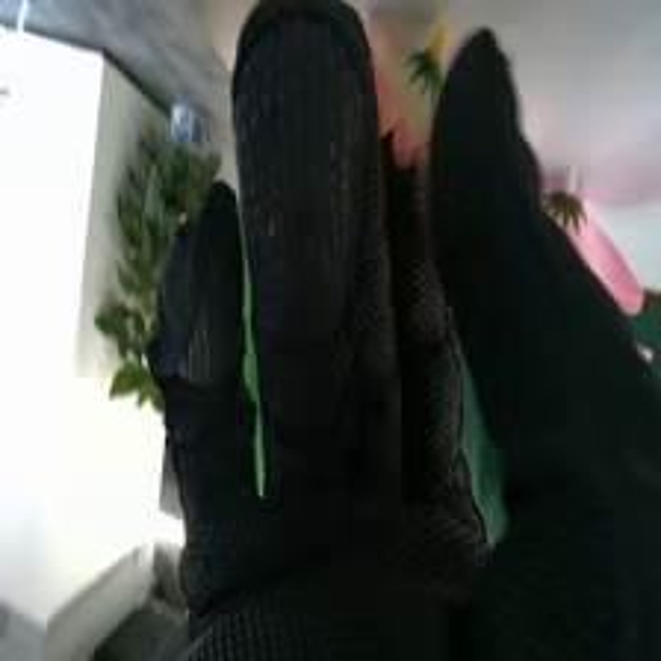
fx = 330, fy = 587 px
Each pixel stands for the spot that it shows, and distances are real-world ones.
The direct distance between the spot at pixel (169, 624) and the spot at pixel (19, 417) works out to 1.76m.
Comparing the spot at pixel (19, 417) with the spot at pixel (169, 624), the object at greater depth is the spot at pixel (169, 624).
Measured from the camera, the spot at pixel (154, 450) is 3.50m away.
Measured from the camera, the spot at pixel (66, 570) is 2.52m away.
